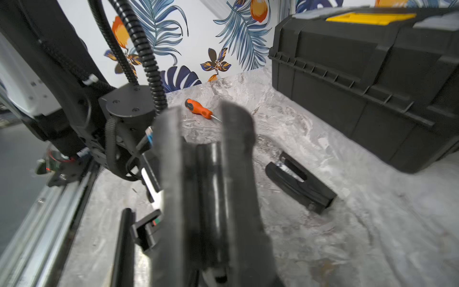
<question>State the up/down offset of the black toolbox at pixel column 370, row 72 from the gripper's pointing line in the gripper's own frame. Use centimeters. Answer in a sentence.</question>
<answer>Looking through the wrist camera, the vertical separation between the gripper's forward line and the black toolbox at pixel column 370, row 72 is 6.5 cm up.</answer>
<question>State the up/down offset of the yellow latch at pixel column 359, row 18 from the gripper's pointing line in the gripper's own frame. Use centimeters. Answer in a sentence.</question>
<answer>Looking through the wrist camera, the vertical separation between the gripper's forward line and the yellow latch at pixel column 359, row 18 is 14.5 cm up.</answer>
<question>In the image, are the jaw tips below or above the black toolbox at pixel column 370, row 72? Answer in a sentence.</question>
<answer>The jaw tips appear below the black toolbox at pixel column 370, row 72 in the image.</answer>
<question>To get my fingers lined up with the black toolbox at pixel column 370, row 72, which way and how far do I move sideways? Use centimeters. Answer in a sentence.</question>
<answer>The left/right displacement of the black toolbox at pixel column 370, row 72 relative to the tool tip is 23.3 cm to the right.</answer>
